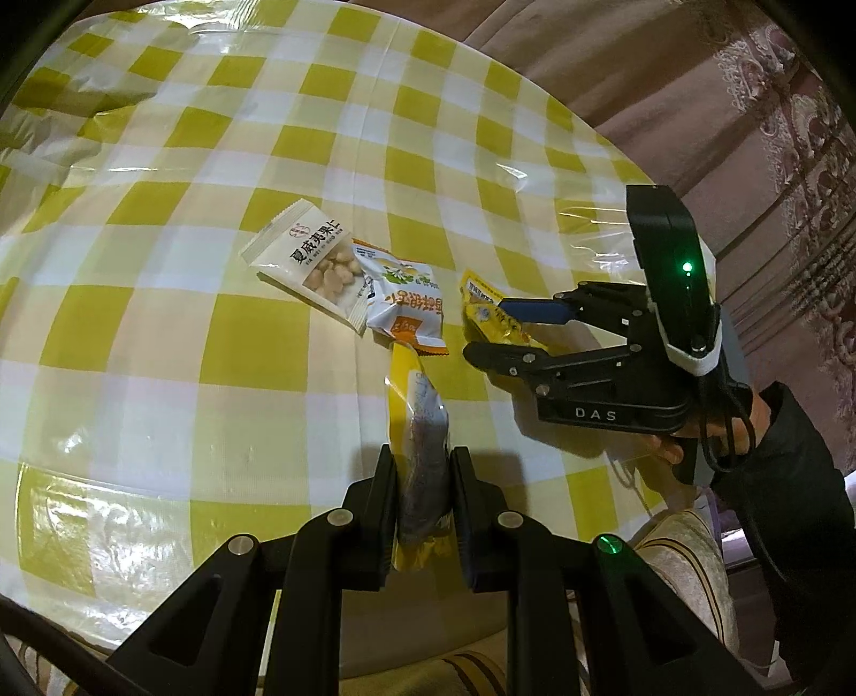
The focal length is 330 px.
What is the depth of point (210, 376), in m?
0.136
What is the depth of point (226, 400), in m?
0.135
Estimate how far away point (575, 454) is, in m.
0.221
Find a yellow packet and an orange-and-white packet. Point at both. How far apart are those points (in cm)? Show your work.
Yellow packet: pixel (417, 411), depth ≈ 9.9 cm
Orange-and-white packet: pixel (405, 303), depth ≈ 17.6 cm
Difference across the image ≈ 4.9 cm
Depth difference = 17.6 − 9.9 = 7.7 cm
Total distance = √(difference across the image² + depth difference²) = √(4.9² + 7.7²) = 9.1 cm
